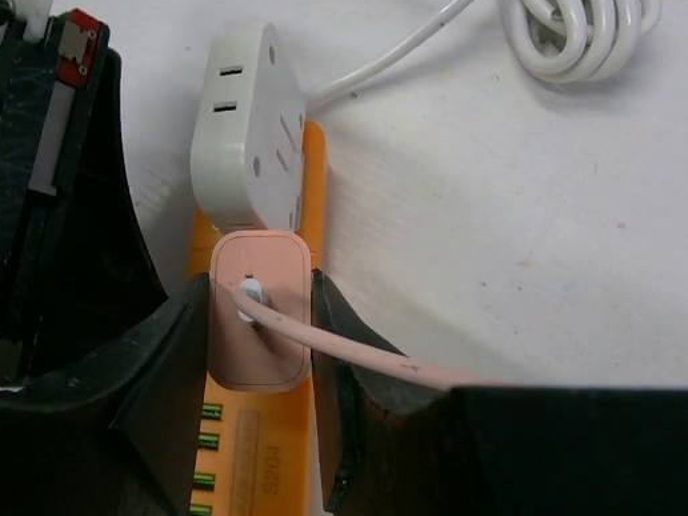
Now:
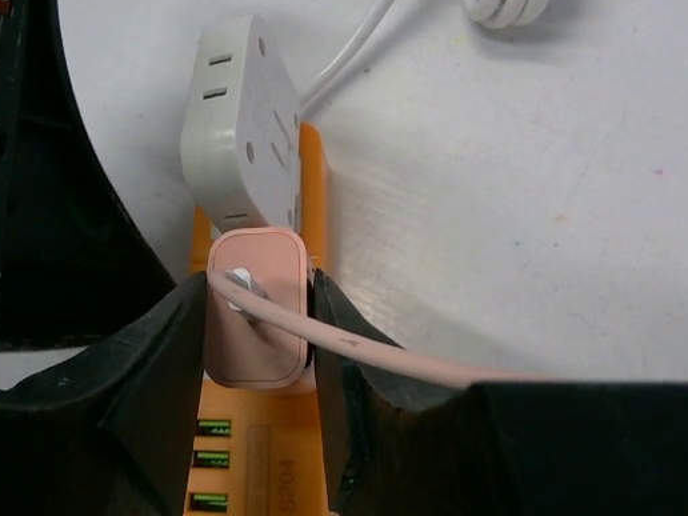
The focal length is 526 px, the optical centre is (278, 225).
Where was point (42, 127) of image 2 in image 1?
moved
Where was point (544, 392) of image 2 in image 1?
on the gripper
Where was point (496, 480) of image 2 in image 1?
on the gripper
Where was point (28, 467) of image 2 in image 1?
on the gripper
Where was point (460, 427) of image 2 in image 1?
on the gripper
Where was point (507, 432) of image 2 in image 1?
on the gripper
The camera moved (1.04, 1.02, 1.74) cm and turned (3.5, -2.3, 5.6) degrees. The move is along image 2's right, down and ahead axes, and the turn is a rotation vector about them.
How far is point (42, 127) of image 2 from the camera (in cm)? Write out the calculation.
Same point in image 1: it moved, so can't triangulate
Estimated depth: about 14.4 cm
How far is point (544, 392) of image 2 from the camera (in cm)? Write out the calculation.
Same point in image 1: it moves with the camera, so can't triangulate
Estimated depth: about 3.4 cm
